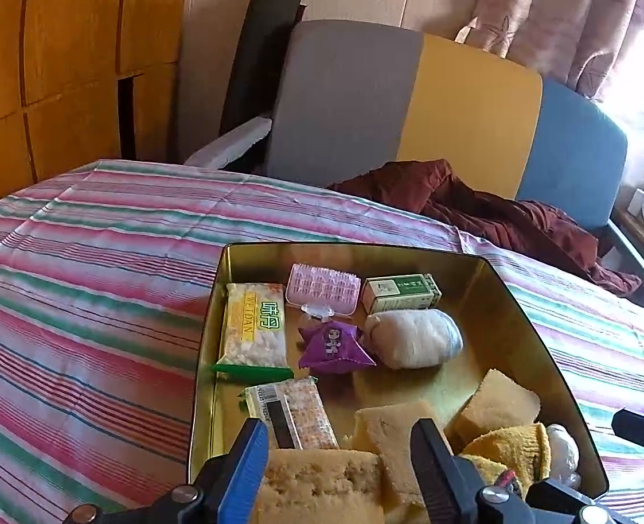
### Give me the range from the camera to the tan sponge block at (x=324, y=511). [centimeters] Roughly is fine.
14

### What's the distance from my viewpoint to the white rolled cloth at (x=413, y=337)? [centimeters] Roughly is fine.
27

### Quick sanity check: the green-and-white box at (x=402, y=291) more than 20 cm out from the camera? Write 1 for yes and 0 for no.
1

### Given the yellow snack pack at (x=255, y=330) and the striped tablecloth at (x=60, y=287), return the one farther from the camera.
striped tablecloth

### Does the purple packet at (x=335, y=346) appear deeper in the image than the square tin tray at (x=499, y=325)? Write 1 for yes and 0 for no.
0

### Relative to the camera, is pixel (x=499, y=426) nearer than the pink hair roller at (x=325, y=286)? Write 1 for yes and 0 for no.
1

